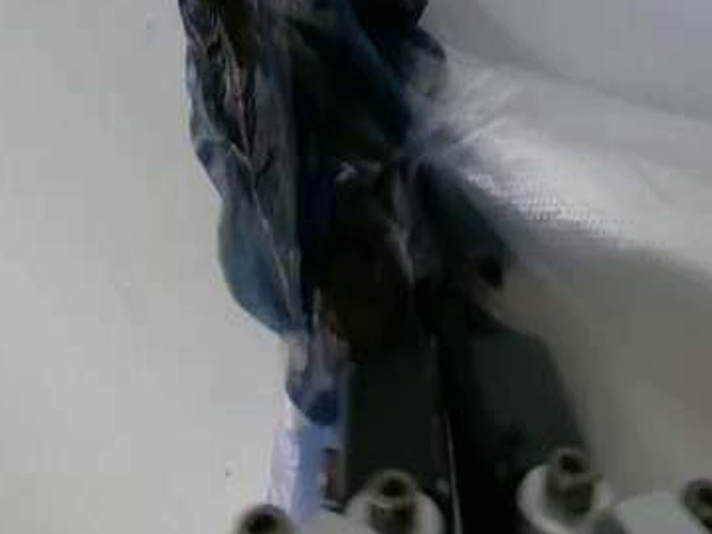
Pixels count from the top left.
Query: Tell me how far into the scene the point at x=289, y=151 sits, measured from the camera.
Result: 12.3 cm
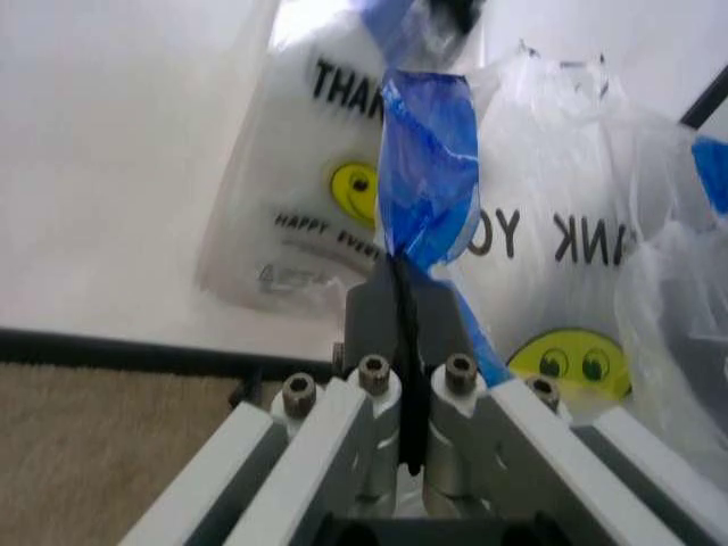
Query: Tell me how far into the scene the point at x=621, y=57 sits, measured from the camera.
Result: 52.1 cm
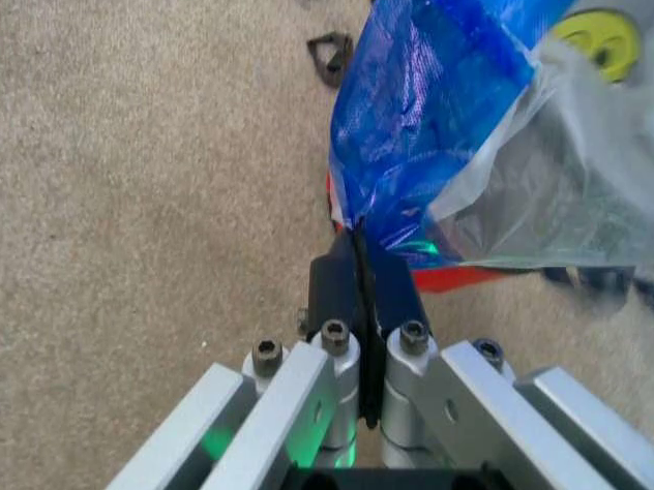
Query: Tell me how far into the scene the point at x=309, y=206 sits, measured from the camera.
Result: 38.3 cm
